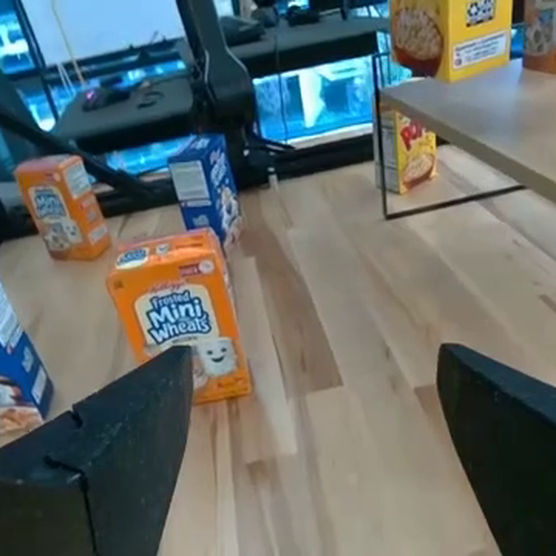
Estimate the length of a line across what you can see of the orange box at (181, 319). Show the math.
Real span ≈ 7.6 cm
Opposite edges: (126, 332), (233, 309)
Apparent span = √((233 - 126)² + (332 - 309)²) = 109 px
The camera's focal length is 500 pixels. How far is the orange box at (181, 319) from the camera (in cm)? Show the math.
Distance = focal length · real span / apparent span = 500 · 7.6 / 109 = 34.9 cm
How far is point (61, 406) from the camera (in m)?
0.402
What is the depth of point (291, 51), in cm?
104.6
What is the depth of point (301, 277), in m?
0.510
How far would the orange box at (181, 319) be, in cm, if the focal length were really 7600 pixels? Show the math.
Distance = focal length · real span / apparent span = 7600 · 7.6 / 109 = 529.9 cm
